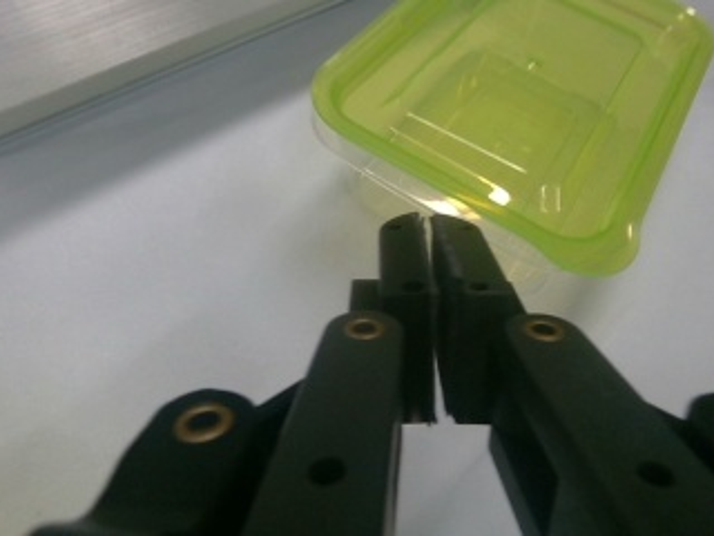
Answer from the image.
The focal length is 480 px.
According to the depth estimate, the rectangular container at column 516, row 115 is 21.7 centimeters from the camera.
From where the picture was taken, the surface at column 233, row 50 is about 23.3 centimeters away.
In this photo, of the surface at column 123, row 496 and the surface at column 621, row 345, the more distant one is the surface at column 621, row 345.
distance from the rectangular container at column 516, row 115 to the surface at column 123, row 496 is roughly 21.3 centimeters
